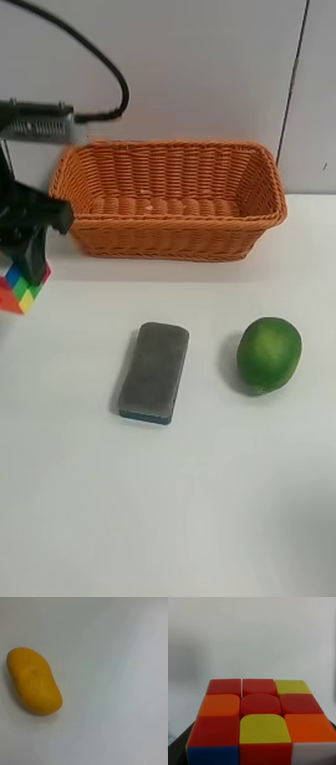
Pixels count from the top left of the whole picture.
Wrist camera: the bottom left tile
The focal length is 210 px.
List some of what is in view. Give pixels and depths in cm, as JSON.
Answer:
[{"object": "mango", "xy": [34, 680], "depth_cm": 25.2}]

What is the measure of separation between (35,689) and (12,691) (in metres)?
0.050

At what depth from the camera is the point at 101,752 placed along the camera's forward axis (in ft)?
0.940

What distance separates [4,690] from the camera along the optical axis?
0.915ft

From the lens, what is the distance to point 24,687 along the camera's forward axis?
0.250m

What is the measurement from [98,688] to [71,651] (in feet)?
0.242

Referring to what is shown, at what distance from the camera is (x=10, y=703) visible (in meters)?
0.276

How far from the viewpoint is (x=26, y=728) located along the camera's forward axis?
0.272 metres

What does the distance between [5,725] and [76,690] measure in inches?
4.19

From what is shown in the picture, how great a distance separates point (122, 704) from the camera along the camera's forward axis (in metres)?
0.318

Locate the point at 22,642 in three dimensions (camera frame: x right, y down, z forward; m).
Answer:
(-0.094, -0.058, 0.312)

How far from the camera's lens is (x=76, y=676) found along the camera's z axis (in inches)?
12.43

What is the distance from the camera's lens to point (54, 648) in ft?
1.061

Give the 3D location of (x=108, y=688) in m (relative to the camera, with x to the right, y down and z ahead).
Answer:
(0.038, 0.011, 0.323)
